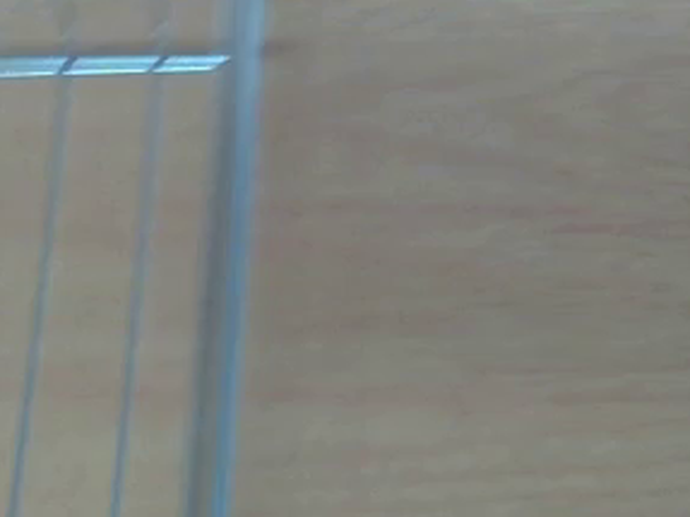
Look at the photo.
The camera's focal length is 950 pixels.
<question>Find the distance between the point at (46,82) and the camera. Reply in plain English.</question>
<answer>Roughly 32.8 cm.</answer>
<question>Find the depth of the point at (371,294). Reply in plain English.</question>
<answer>29.4 cm, roughly.</answer>
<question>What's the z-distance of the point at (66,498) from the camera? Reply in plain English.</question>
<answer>The depth is 28.3 cm.</answer>
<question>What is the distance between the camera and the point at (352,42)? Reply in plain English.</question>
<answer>The camera is 32.2 cm from the point at (352,42).</answer>
